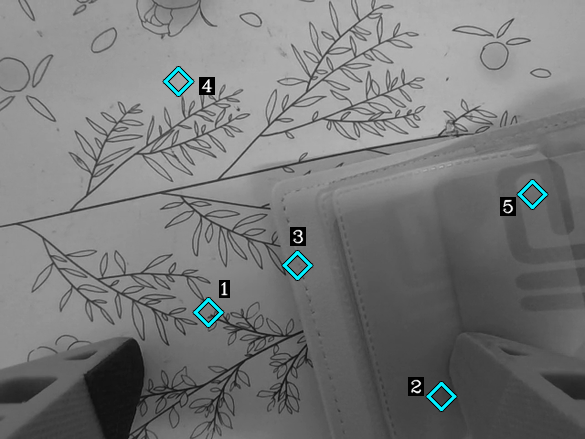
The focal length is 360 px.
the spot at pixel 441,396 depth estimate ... 3.8 inches
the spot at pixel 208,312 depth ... 3.9 inches
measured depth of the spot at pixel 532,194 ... 3.6 inches
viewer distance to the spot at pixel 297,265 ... 3.9 inches
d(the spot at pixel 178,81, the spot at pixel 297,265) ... 2.3 inches
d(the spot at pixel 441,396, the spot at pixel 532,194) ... 2.3 inches
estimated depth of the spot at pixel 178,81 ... 3.8 inches
